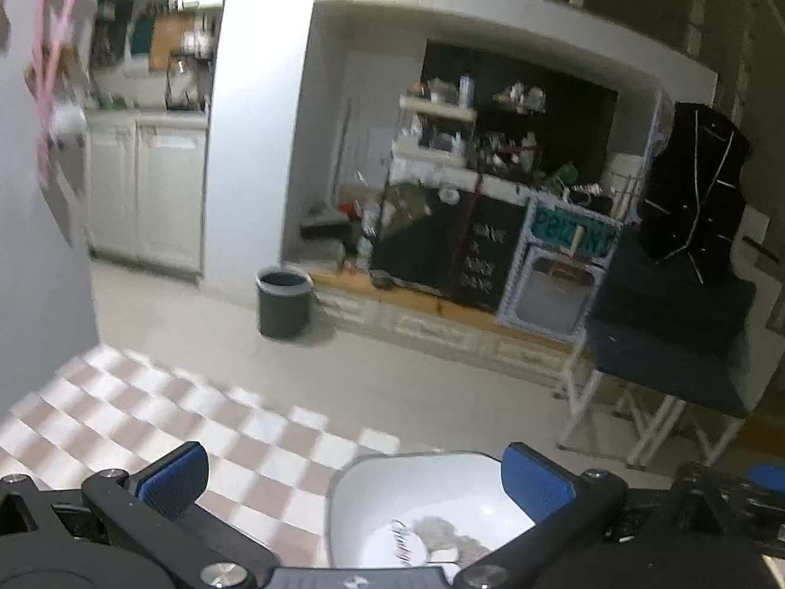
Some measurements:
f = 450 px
[request] When the black vest is dragged toward the photo's centre, which side of it trails, left or right?
[reply] right
[request] Pulling the black vest to centre it in the picture: is the leading edge its left or right side?
[reply] left
